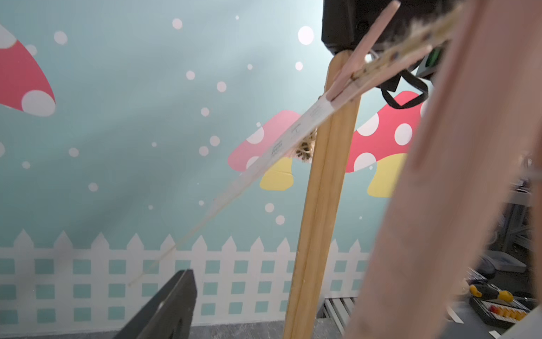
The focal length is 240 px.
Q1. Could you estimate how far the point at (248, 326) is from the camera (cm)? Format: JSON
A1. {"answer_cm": 51.1}

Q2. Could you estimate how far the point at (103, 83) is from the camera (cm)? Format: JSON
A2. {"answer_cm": 39.6}

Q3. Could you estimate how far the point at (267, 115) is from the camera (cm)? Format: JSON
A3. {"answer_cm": 45.5}

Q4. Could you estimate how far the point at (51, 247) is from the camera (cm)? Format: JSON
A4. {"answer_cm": 45.3}

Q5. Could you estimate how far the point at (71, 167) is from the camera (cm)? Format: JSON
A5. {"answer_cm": 42.3}

